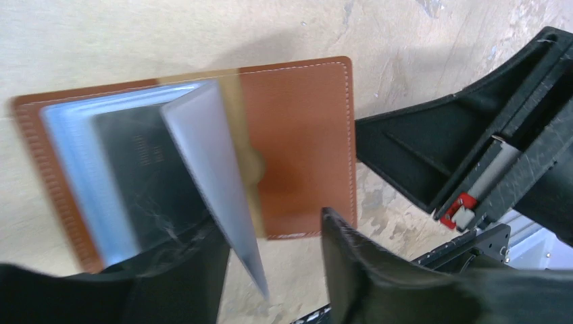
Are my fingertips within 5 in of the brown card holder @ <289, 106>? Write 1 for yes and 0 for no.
1
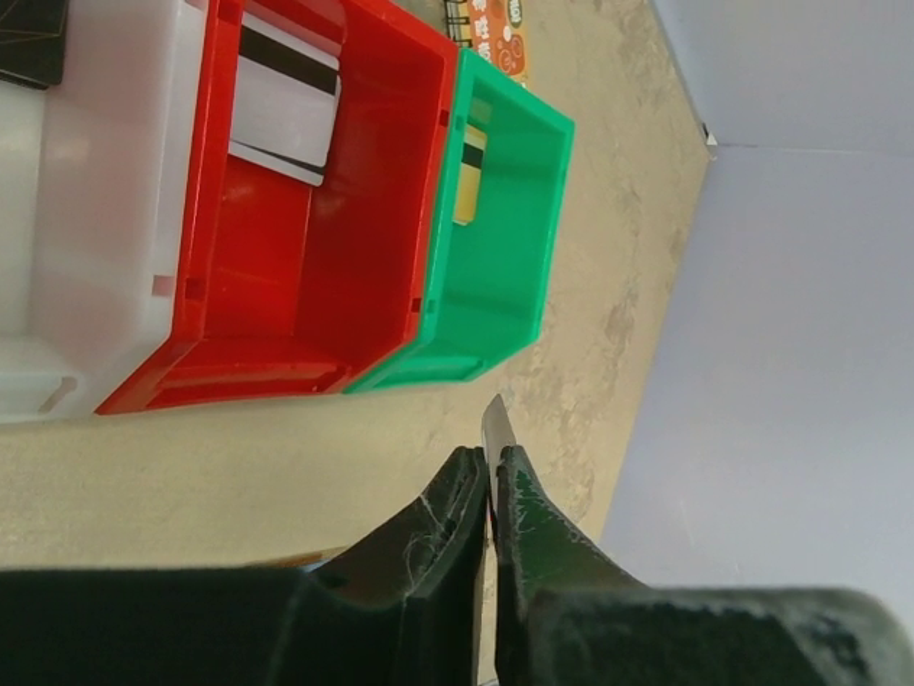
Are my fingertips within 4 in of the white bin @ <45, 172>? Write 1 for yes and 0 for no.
0
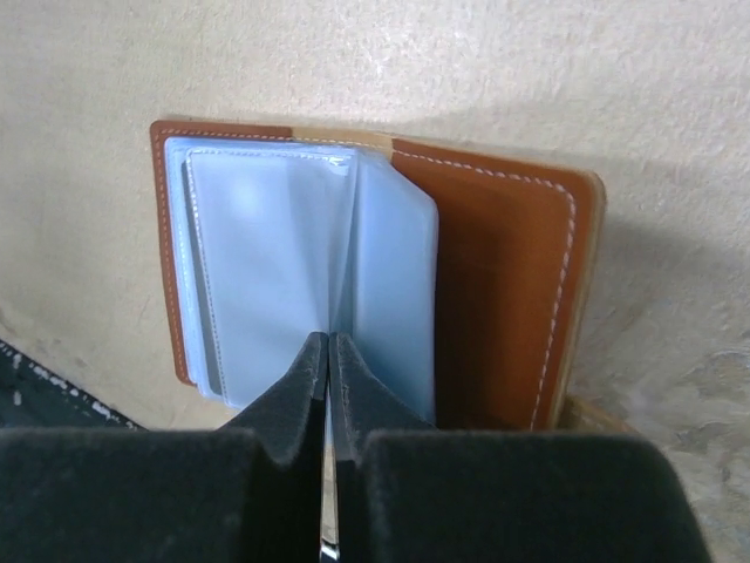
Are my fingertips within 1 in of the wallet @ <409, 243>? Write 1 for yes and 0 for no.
0
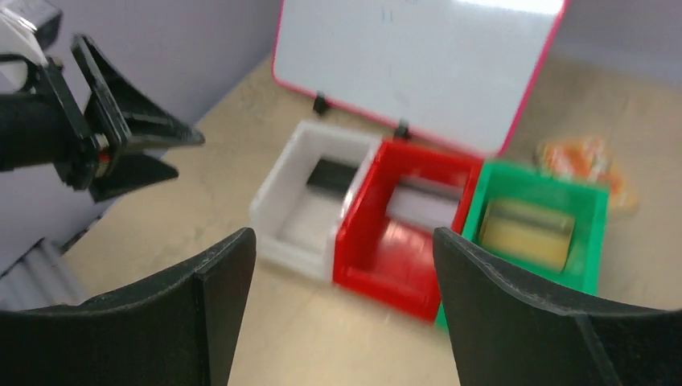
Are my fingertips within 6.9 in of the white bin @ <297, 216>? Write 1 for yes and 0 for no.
0
